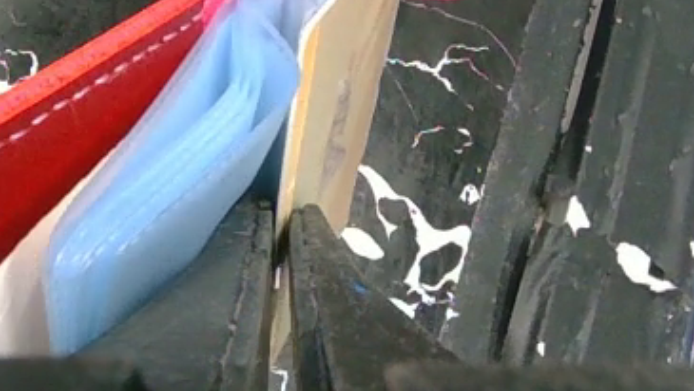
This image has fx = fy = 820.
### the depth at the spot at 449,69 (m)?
0.263 metres.

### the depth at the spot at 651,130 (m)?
0.309 metres.

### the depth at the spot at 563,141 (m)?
0.289 metres.

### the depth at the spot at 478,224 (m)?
0.264 metres.

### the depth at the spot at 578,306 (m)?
0.282 metres.

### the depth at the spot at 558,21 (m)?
0.292 metres.

